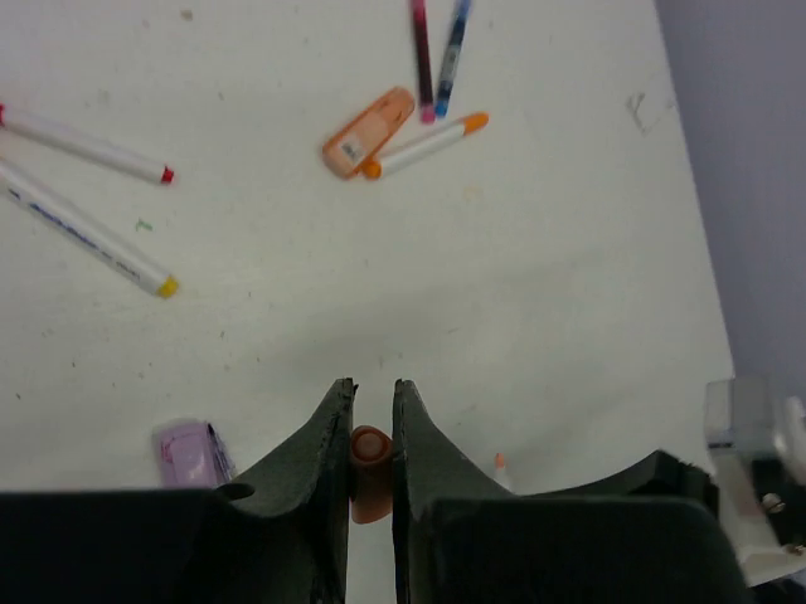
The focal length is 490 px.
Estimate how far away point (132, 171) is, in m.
0.25
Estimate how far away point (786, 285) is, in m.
0.56
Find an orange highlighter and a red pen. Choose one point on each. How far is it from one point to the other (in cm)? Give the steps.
Orange highlighter: pixel (368, 132), depth ≈ 31.8 cm
Red pen: pixel (426, 107), depth ≈ 35.7 cm
Difference across the image ≈ 5.0 cm
Depth difference = 35.7 - 31.8 = 3.9 cm
Straight-line distance = sqrt(difference across the image^2 + depth difference^2) = sqrt(5.0^2 + 3.9^2) = 6.3 cm
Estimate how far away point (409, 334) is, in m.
0.33
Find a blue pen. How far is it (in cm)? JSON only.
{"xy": [448, 76], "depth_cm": 36.9}
